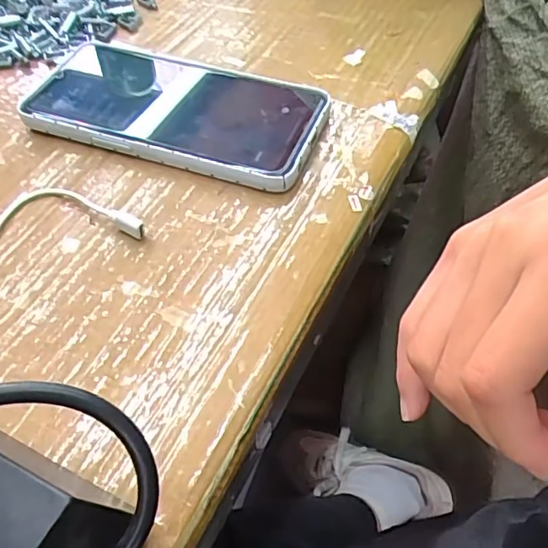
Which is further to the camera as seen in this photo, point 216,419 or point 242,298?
point 242,298

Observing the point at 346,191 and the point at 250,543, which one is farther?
the point at 250,543

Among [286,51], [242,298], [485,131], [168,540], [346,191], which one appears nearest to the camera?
[168,540]

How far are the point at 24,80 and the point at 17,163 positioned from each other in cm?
7.9

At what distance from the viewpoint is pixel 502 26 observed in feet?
1.295

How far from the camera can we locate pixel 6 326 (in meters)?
0.235

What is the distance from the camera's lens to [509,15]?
0.389 metres

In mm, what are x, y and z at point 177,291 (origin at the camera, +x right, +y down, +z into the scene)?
(-43, 8, 246)

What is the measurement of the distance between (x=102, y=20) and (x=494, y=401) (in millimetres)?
361

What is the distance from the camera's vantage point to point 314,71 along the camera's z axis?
34.4cm

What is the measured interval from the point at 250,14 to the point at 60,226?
0.222 meters

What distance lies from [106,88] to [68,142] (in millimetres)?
39

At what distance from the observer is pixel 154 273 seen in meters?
0.252

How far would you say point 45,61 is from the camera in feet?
1.170

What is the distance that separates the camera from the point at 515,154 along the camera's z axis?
17.12 inches

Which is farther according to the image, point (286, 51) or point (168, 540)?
point (286, 51)

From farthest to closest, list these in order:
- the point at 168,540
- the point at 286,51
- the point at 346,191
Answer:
the point at 286,51, the point at 346,191, the point at 168,540

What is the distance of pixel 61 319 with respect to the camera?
0.237m

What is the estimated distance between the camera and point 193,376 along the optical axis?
0.222 m

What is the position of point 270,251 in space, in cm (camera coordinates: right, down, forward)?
(-0.2, -1.1, 25.8)

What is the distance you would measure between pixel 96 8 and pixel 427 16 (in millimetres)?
233

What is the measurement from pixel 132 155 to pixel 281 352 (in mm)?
143

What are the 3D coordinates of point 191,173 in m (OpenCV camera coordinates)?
(-0.043, -0.053, 0.290)
